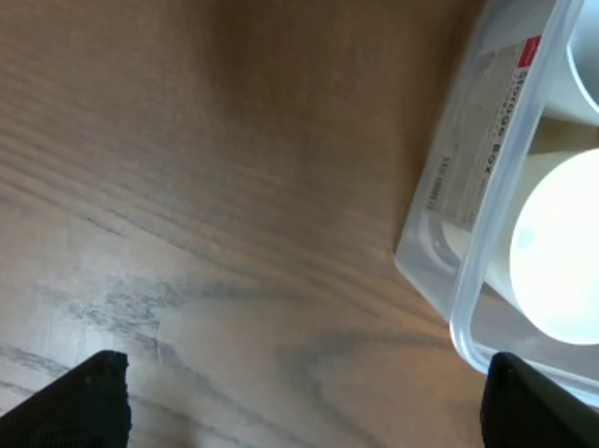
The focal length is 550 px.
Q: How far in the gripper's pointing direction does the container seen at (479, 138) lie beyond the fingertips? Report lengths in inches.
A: 5.8 inches along the approach axis.
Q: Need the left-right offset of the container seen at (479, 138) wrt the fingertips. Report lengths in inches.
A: Looks like 3.1 inches to the right.
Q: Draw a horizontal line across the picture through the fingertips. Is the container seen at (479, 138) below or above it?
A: The container seen at (479, 138) appears above the fingertips in the picture.
